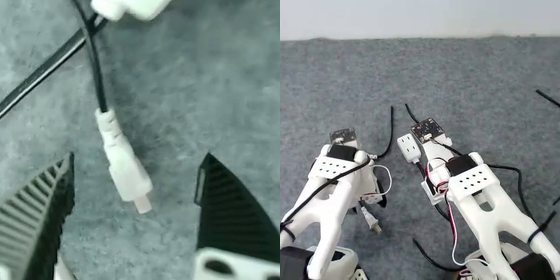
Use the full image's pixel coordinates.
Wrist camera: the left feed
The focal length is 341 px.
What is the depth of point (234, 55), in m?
0.130
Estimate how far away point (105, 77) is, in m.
0.138
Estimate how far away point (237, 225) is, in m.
0.085
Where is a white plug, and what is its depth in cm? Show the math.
Position in the image: (123, 163)
Edges: (109, 167), (134, 154)
Size in the image = √((134 - 109)² + (167 - 154)²) = 28 px
True size ≈ 1.2 cm
Distance from the camera = focal length × true size / size in the image = 341 × 1.2 / 28 = 14.6 cm
